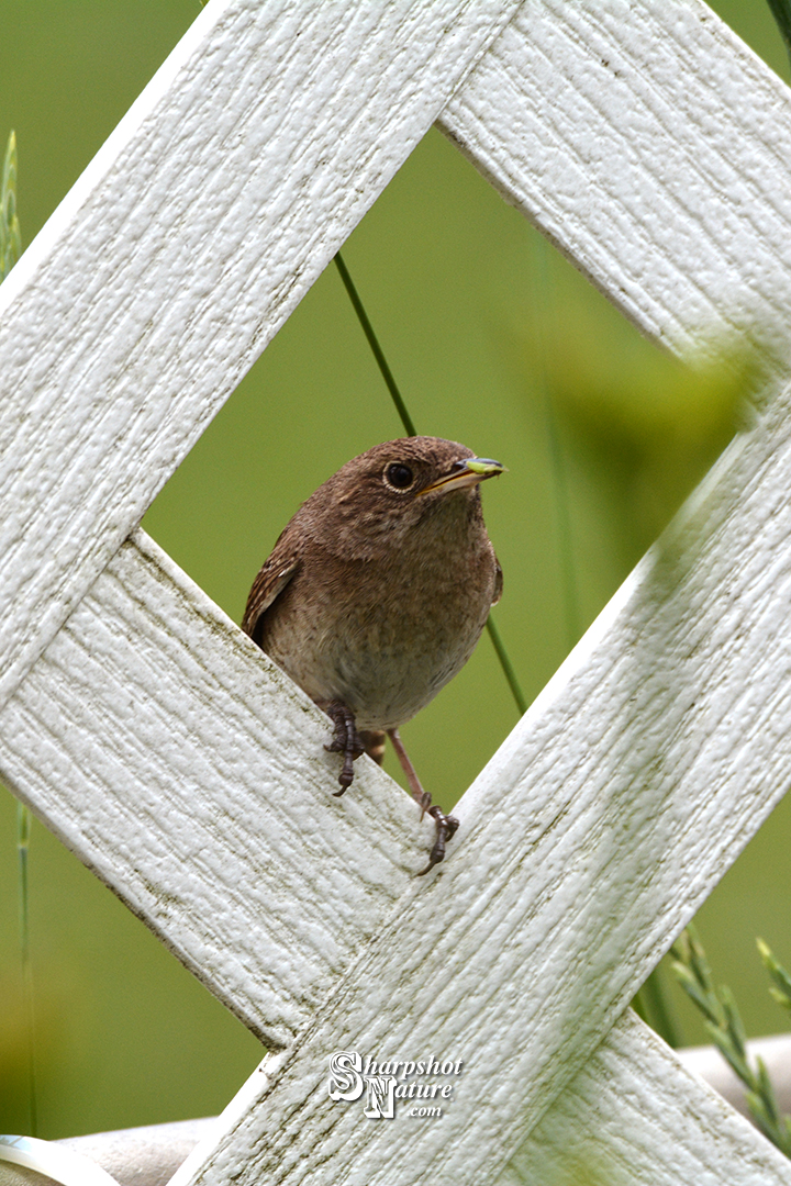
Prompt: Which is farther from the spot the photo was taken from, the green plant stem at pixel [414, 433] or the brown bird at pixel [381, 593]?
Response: My answer is the brown bird.

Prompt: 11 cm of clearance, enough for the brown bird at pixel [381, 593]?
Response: yes

